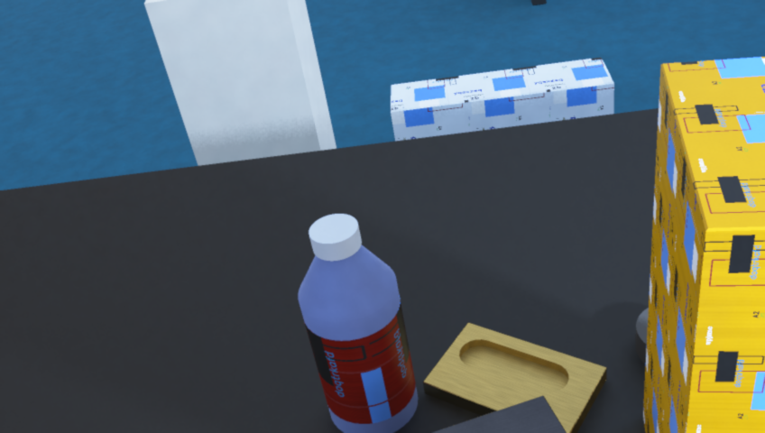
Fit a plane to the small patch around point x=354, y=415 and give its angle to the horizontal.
90 degrees.
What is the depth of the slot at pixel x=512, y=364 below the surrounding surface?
7 mm.
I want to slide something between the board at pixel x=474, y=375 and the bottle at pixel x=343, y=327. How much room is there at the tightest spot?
5 mm.
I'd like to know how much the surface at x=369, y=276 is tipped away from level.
59 degrees.
